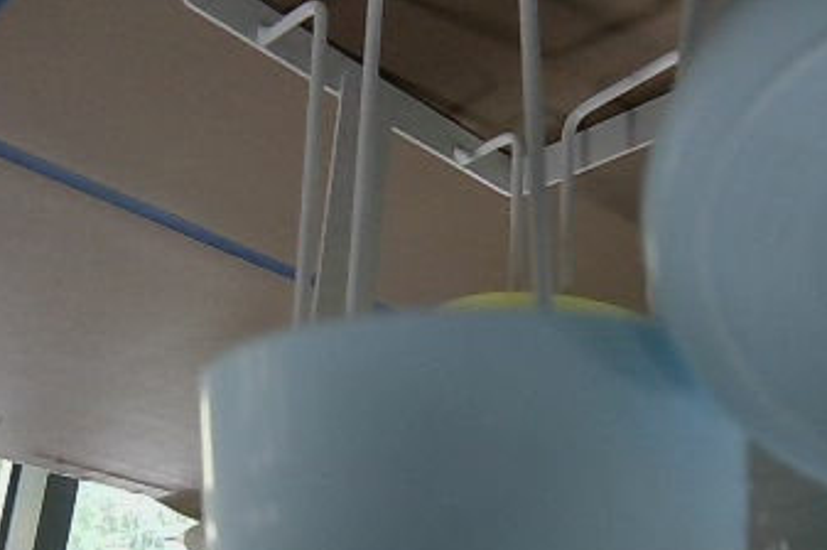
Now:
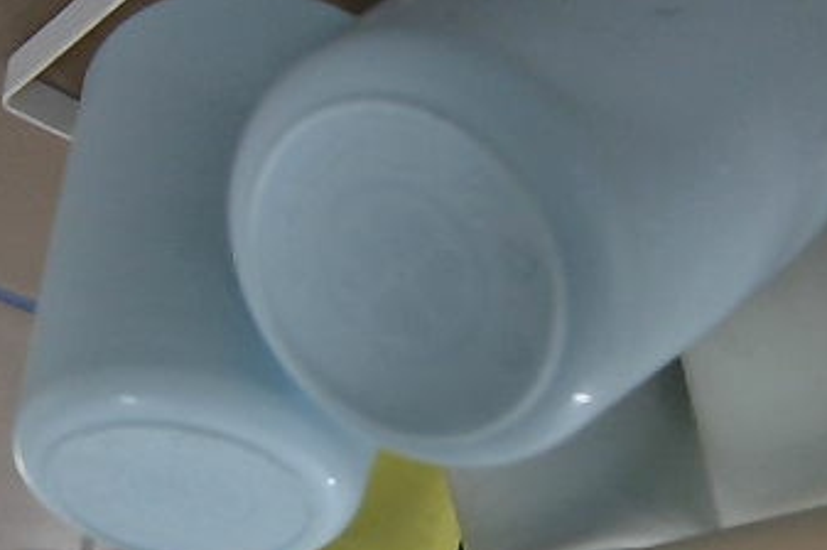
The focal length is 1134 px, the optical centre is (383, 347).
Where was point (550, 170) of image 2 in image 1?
out of view
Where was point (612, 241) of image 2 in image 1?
out of view
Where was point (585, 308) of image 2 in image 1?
out of view
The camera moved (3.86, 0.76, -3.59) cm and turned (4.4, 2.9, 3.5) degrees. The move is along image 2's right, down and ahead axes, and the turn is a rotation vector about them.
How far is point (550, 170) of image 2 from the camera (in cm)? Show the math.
Same point in image 1: out of view, so can't triangulate
Depth ≈ 12.5 cm
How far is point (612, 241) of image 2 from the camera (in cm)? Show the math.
Same point in image 1: out of view, so can't triangulate
Depth ≈ 12.6 cm
